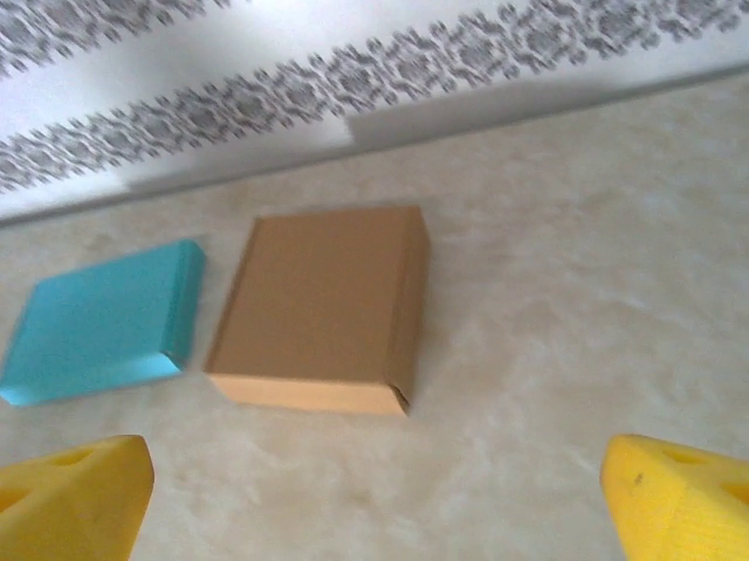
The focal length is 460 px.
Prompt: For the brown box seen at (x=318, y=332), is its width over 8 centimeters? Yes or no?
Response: Yes.

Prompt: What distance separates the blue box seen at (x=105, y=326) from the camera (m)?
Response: 0.436 meters.

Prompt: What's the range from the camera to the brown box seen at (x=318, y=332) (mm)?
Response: 336 millimeters.

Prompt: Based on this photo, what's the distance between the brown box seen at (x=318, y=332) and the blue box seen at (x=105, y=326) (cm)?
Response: 23.7 centimeters.

